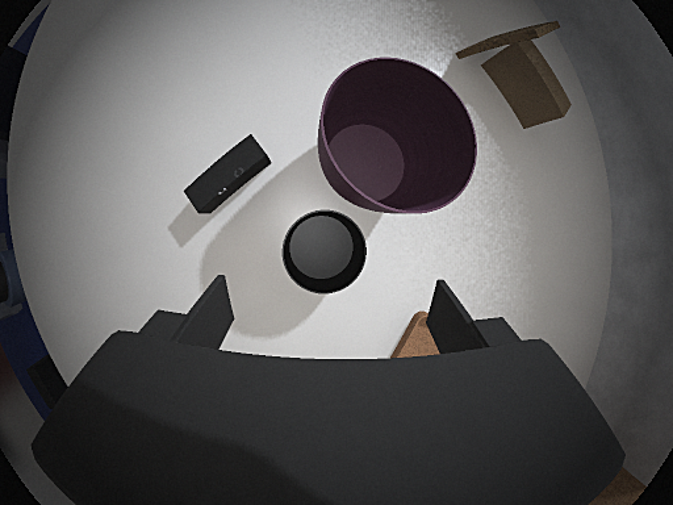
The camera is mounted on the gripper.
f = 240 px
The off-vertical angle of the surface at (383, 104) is 8°.
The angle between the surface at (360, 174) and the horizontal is 0°.
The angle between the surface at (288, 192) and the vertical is 90°.
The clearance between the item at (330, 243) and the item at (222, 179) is 5 centimetres.
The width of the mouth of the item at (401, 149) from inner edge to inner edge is 8 centimetres.
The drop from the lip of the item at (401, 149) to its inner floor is 8 centimetres.
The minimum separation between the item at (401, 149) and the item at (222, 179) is 3 centimetres.
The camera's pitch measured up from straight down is 12°.
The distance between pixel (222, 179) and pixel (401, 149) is 14 centimetres.
